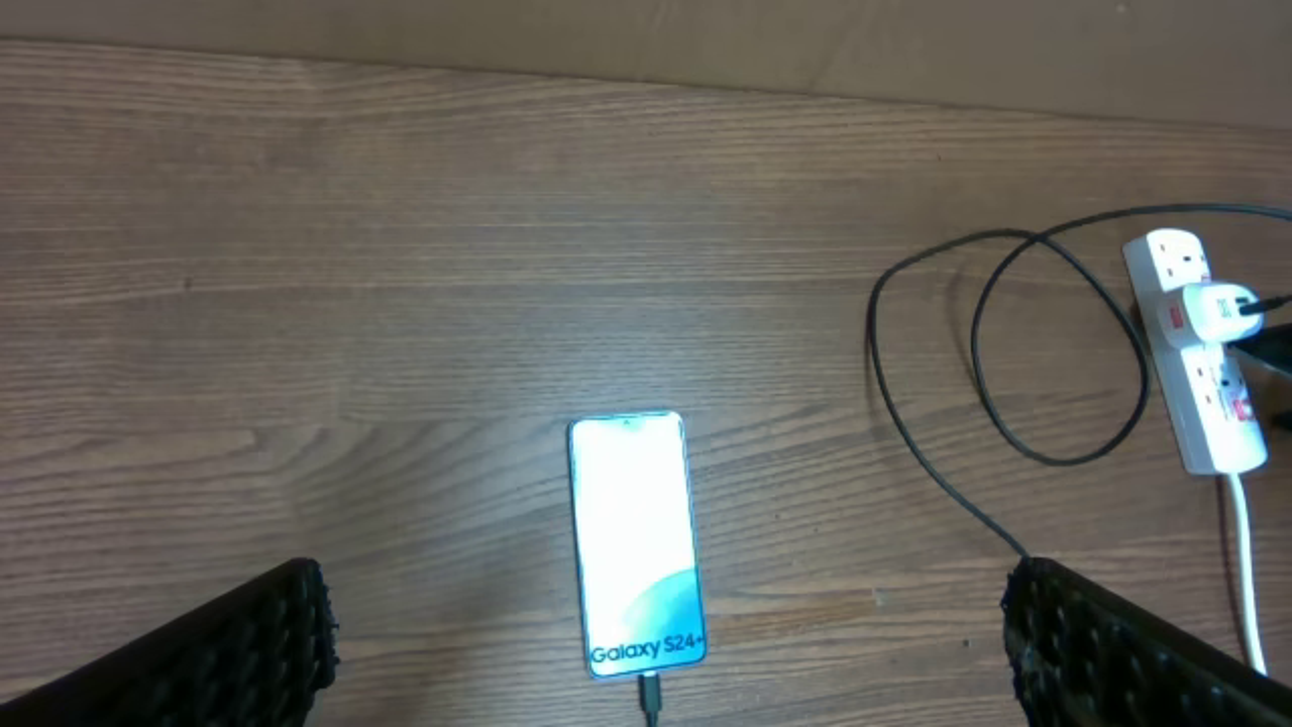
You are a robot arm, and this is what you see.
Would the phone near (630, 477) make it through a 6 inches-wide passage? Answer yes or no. Yes.
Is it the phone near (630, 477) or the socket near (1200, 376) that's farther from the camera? It would be the socket.
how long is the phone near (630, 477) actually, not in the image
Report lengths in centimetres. 16 centimetres or so.
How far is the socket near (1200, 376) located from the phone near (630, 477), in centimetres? Best guess: 48 centimetres.
